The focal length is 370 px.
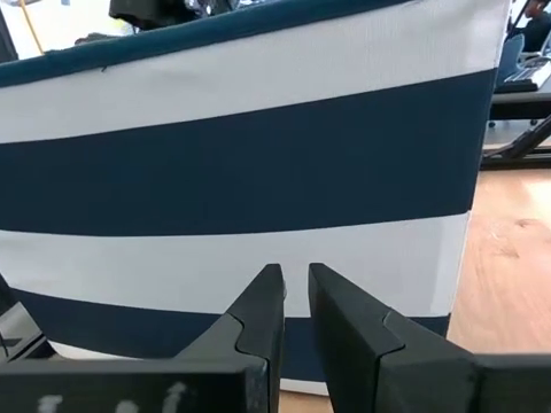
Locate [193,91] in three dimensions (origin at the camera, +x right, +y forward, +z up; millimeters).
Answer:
(-36, 162, 51)

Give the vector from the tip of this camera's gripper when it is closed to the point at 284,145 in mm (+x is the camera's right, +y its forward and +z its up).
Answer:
(-1, 60, 48)

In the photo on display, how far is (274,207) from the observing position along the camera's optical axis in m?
0.186

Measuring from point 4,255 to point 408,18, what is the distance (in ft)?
1.000

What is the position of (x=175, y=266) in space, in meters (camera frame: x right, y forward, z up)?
(-0.060, 0.219, -0.036)

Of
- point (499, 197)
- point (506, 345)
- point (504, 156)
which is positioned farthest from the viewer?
point (504, 156)

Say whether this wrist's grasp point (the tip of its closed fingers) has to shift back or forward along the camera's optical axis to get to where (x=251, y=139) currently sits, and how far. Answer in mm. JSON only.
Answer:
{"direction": "forward", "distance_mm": 60}

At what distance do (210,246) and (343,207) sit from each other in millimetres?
76

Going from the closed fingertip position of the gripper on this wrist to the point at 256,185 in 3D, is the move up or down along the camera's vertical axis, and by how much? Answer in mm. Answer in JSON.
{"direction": "up", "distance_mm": 30}

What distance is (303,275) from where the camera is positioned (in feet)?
0.674

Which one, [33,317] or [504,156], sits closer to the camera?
[33,317]

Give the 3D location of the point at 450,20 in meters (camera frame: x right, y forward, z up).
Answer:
(0.065, 0.142, 0.070)

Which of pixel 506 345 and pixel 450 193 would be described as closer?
pixel 450 193

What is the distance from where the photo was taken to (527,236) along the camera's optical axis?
449 mm

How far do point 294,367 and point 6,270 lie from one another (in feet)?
0.771

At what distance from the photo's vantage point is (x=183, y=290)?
0.229m

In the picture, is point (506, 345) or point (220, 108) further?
point (506, 345)

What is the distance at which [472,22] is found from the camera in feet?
0.466

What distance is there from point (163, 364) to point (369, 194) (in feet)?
0.507

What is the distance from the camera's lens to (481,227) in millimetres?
484

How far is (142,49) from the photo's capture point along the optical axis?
15.5 cm

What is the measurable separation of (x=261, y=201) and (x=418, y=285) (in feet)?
0.310

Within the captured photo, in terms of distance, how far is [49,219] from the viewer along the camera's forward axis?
0.740 feet

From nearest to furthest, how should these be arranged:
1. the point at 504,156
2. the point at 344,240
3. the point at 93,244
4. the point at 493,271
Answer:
1. the point at 344,240
2. the point at 93,244
3. the point at 493,271
4. the point at 504,156

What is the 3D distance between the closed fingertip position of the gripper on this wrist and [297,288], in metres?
0.104

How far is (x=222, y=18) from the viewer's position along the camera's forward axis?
14.6cm

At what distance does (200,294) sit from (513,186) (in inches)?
21.96
